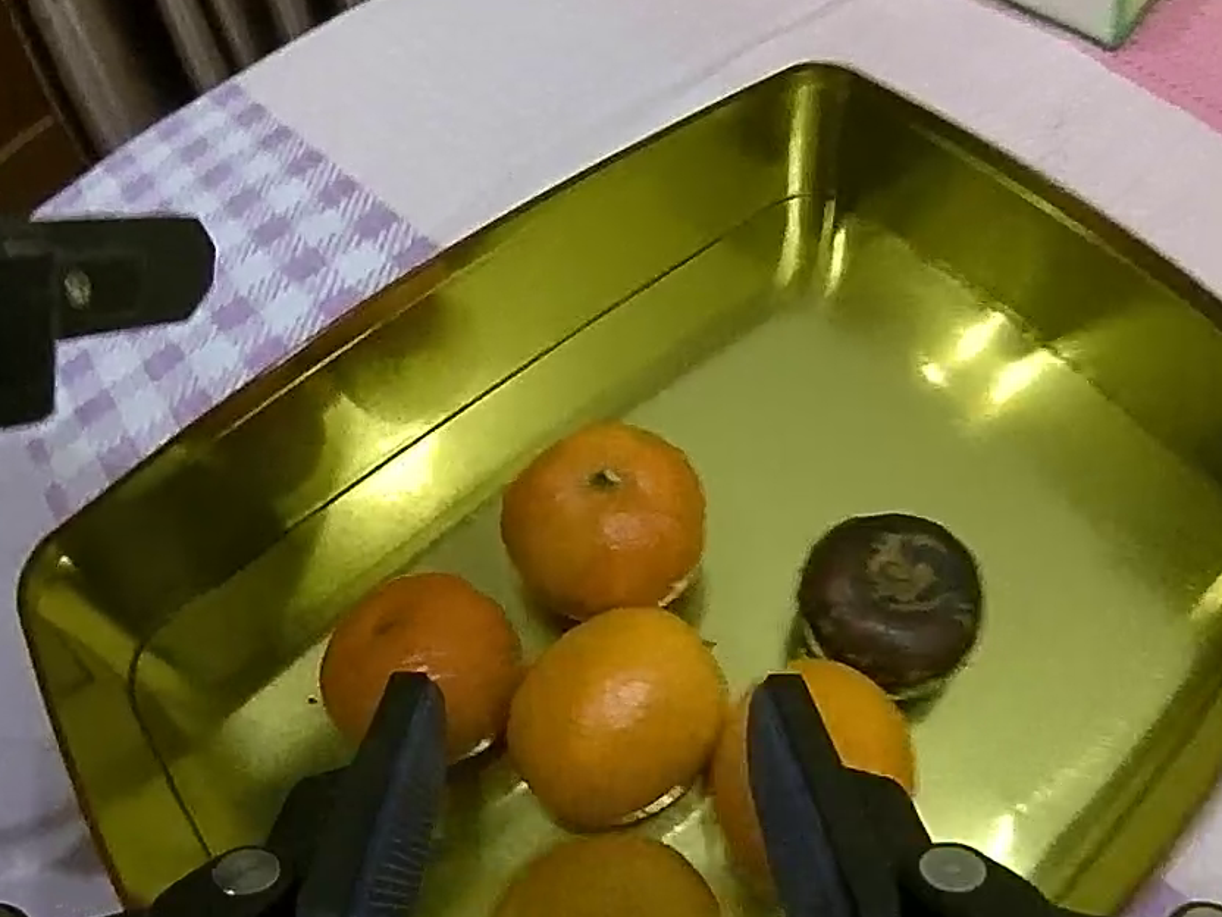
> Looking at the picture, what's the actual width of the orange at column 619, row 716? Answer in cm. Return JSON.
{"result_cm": 4.0}
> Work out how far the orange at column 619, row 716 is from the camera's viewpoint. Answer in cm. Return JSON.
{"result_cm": 14.9}
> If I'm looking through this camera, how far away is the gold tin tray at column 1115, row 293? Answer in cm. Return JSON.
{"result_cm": 18.4}
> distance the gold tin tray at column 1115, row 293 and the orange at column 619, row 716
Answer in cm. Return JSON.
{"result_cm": 14.8}
